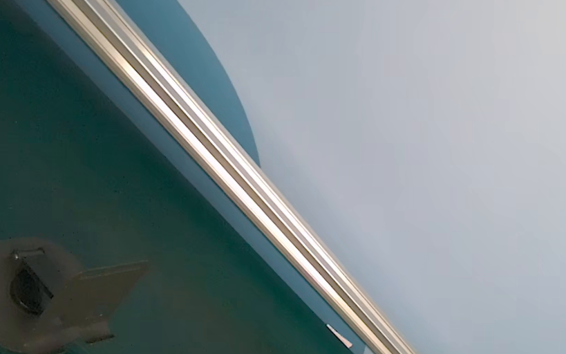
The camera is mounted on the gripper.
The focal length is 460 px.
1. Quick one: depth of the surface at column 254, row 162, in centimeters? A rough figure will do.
47 centimeters
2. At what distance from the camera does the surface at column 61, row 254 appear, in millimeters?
391 millimeters
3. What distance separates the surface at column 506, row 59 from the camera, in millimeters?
385 millimeters
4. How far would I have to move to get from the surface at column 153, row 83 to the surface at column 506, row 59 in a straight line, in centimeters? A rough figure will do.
30 centimeters
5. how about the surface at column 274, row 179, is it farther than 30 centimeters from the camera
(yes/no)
yes
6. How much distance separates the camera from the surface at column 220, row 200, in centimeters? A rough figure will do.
54 centimeters
